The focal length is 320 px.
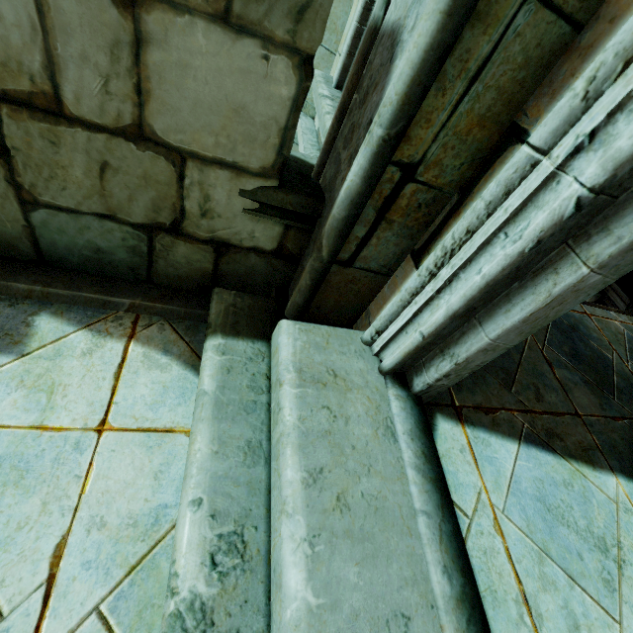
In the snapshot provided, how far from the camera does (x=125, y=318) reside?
63.2 inches

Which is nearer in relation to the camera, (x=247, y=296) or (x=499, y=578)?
(x=499, y=578)

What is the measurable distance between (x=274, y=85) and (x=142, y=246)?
0.94m

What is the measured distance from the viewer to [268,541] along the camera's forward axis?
107cm

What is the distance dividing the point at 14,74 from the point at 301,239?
1.09 m

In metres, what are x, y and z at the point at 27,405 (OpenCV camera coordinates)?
(-1.14, 0.35, 1.25)

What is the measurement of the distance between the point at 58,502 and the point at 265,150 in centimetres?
148

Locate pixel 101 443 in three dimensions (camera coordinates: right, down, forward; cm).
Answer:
(-86, 51, 126)

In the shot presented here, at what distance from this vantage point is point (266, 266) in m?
1.68

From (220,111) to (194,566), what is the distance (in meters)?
1.47

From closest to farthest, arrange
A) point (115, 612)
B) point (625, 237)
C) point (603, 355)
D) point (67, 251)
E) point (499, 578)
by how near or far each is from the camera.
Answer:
point (625, 237) → point (115, 612) → point (499, 578) → point (67, 251) → point (603, 355)

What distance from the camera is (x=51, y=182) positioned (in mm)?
1232

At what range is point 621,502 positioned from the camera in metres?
1.59

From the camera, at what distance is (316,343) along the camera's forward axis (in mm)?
1381

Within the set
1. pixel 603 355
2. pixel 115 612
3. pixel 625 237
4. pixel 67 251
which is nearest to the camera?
pixel 625 237

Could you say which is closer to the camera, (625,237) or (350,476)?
(625,237)

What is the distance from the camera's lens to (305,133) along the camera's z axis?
318 cm

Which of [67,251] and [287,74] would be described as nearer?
[287,74]

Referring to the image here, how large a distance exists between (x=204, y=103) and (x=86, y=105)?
38 centimetres

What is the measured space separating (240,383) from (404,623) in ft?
3.09

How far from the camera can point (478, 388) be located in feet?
5.64

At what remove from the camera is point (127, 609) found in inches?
40.4

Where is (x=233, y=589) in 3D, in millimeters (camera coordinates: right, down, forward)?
(-251, 832, 963)
